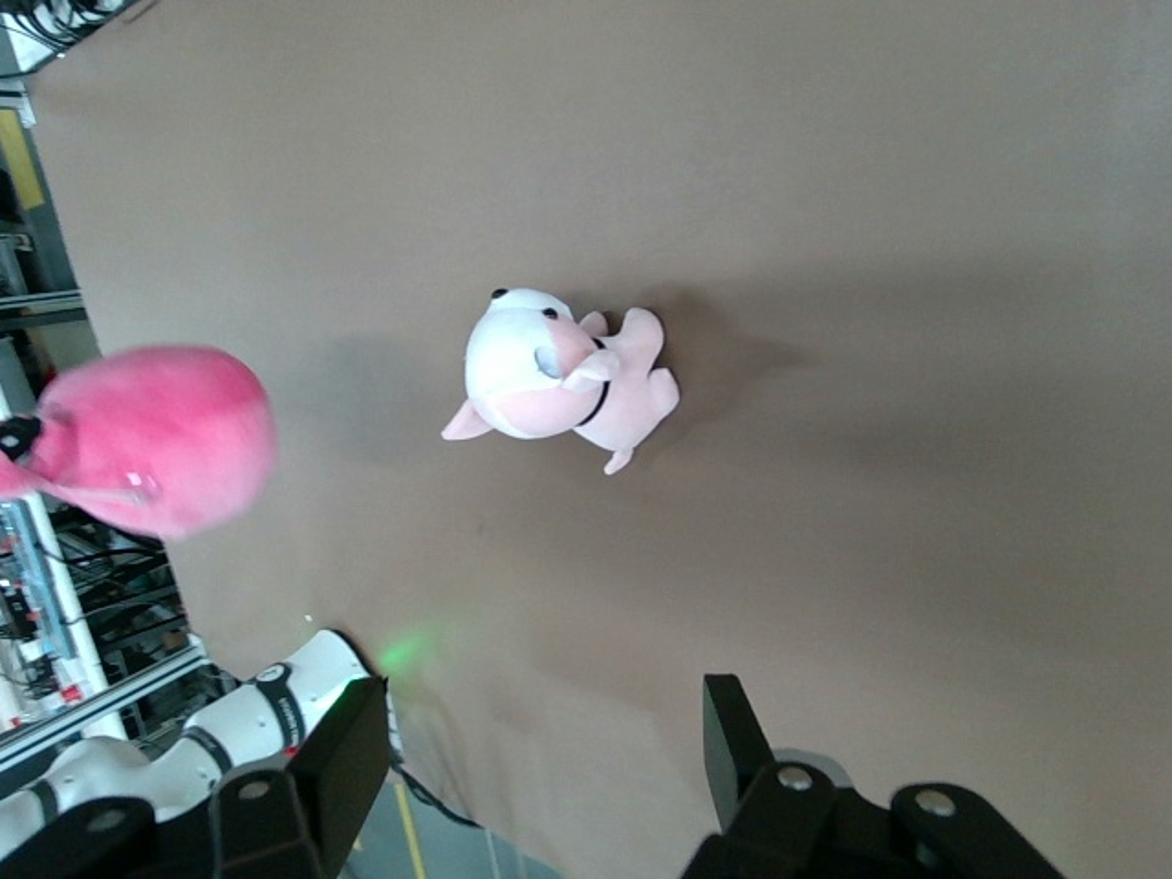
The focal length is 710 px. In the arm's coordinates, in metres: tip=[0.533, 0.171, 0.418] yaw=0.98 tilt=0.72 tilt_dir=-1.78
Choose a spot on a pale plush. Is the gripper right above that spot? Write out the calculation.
Pale plush: at (550, 374)
Going straight down, the gripper lands at: (963, 354)
Error right in the picture ≈ -0.231 m
Error up in the picture ≈ -0.018 m
Picture right, in the arm's axes = (cos(yaw), sin(yaw)) = (cos(0.98), sin(0.98)) = (0.557, 0.830)
Picture up, in the arm's axes = (-sin(yaw), cos(yaw)) = (-0.830, 0.557)
Move = error right × picture right + error up × picture up = -0.231 × (0.557, 0.830) + (-0.018) × (-0.830, 0.557) = (-0.114, -0.202) m
Target = tip + move = (0.533, 0.171) + (-0.114, -0.202) = (0.419, -0.031) m
Length of the move = √((-0.114)² + (-0.202)²) = 0.232 m
Lined up (within 0.02 m)? 0.232 ≥ 0.02, so no
